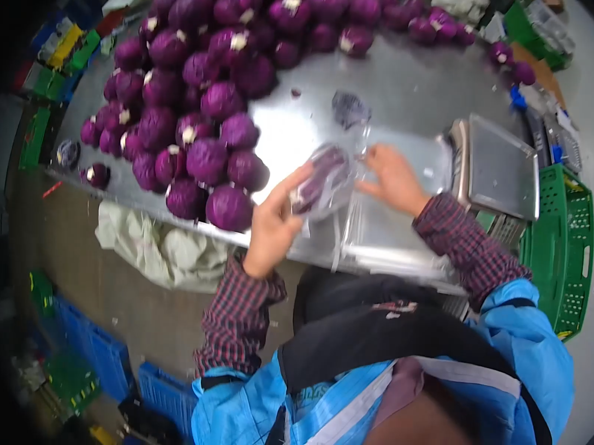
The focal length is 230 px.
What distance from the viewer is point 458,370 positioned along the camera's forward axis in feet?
0.362

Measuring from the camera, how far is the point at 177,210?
0.505m

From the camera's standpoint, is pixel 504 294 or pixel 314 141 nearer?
pixel 504 294

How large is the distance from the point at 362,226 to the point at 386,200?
203 millimetres

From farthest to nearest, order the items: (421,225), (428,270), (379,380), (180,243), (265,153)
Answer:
(180,243) > (265,153) > (428,270) > (421,225) > (379,380)

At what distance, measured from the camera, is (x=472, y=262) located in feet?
0.841

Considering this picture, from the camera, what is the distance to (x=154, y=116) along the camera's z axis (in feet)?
1.487

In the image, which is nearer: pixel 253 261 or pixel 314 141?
pixel 253 261

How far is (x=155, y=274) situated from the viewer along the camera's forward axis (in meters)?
0.889

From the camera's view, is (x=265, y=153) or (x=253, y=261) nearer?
(x=253, y=261)

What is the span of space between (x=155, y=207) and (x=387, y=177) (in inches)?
23.36

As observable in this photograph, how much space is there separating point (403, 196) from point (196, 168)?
17.32 inches

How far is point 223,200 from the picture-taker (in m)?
0.478

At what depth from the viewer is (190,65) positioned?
41.4 centimetres

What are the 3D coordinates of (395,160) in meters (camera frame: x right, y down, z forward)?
(0.161, -0.105, 0.346)

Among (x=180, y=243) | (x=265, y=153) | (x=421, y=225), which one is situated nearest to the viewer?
(x=421, y=225)

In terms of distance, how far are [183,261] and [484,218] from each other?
1.126 meters

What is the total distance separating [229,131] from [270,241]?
0.352m

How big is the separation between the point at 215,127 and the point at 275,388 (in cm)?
60.5

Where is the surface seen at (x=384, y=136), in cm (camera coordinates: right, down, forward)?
(22.7, -23.2, 54.8)

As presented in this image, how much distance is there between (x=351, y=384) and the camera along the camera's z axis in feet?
0.470

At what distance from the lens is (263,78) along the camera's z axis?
1.747 feet

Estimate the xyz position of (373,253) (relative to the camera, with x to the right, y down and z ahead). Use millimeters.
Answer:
(192, 79, 548)
